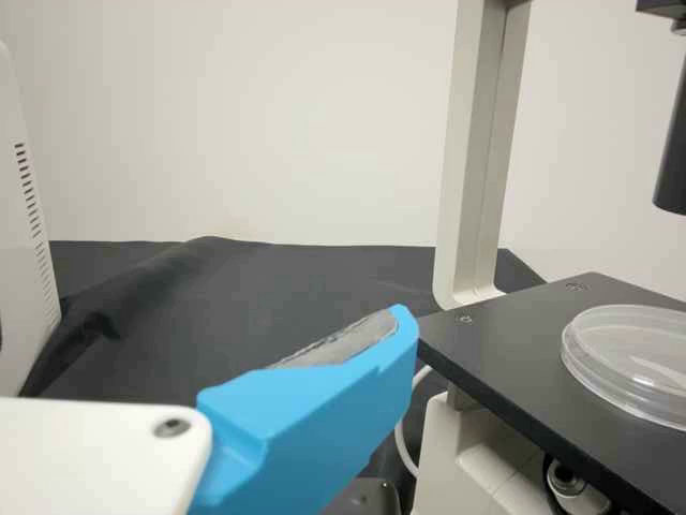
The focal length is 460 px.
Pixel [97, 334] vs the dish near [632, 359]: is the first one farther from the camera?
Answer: yes
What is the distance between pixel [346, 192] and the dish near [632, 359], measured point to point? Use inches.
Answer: 31 in
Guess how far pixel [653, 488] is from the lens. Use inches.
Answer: 6 in
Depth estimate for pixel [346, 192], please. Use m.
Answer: 0.98 m
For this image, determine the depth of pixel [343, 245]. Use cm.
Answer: 101 cm
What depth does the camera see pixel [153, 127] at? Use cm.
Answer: 98 cm
